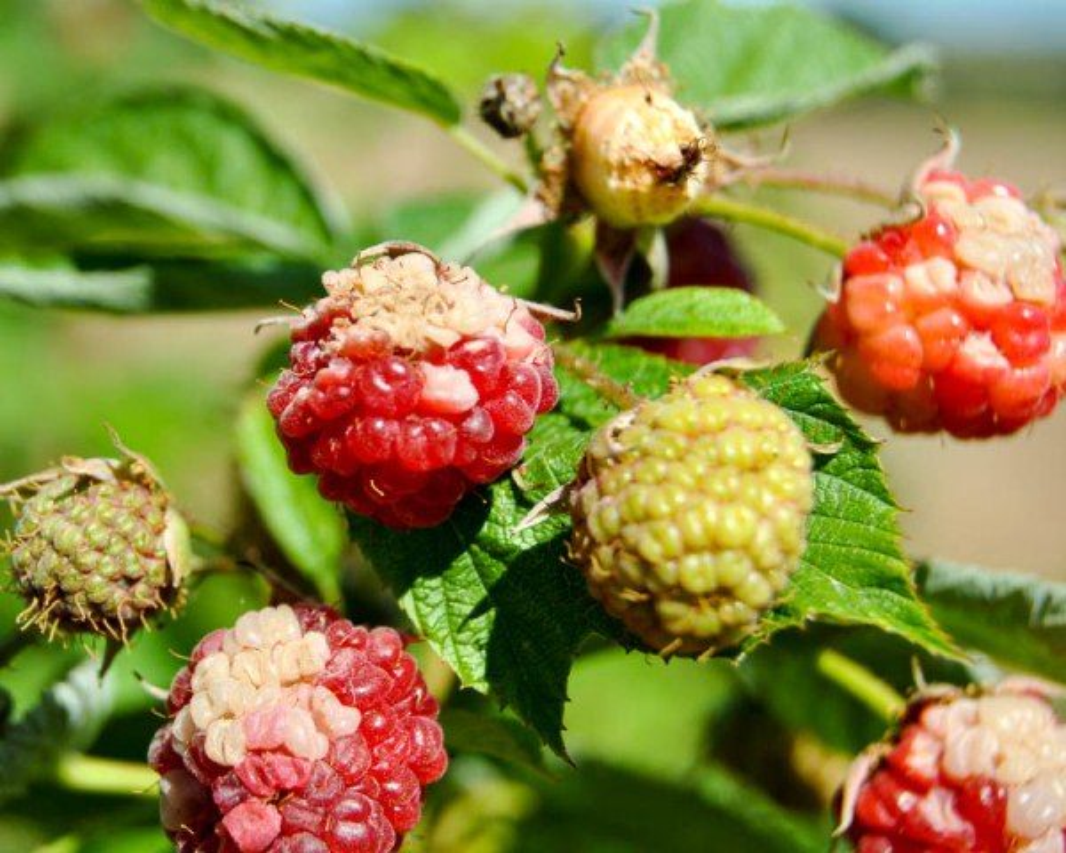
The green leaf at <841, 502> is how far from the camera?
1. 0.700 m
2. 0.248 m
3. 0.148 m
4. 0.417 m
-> 3
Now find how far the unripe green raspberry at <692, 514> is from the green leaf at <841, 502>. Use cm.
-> 1.7 cm
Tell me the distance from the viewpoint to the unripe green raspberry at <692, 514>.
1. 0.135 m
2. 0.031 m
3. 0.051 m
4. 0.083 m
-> 1
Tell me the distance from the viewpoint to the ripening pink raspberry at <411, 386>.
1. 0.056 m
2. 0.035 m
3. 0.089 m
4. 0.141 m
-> 4
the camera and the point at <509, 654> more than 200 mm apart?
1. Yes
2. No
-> 2
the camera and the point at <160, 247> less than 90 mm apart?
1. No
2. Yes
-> 1
